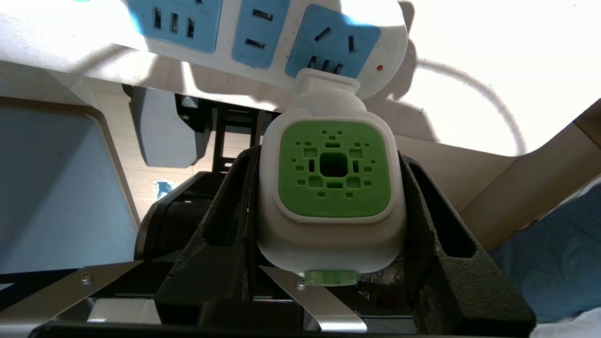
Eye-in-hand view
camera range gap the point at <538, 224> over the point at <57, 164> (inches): 10.1
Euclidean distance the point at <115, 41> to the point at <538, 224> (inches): 57.9
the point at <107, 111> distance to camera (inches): 42.8
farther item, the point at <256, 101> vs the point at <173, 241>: point at <173, 241>
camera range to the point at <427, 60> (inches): 6.7
